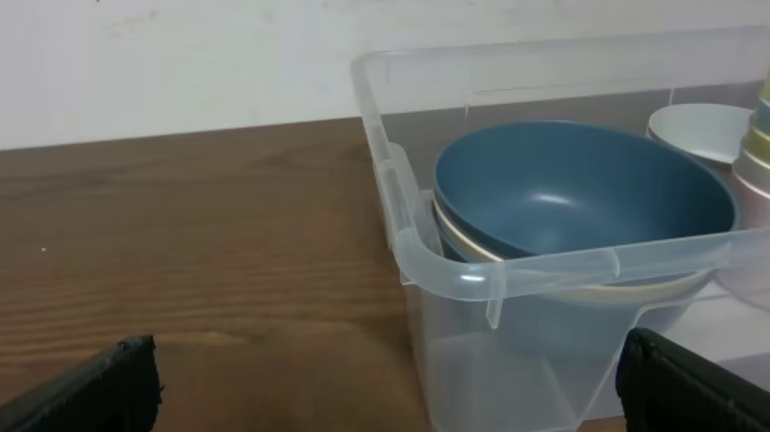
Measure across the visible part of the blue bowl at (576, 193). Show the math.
Real span: about 16.3 cm
Edge pixels: (437, 199), (705, 168)
Apparent span = sqrt((705 - 437)^2 + (199 - 168)^2) = 270 px
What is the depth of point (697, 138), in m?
0.38
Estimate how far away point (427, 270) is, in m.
0.17
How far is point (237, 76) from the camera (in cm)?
58.3
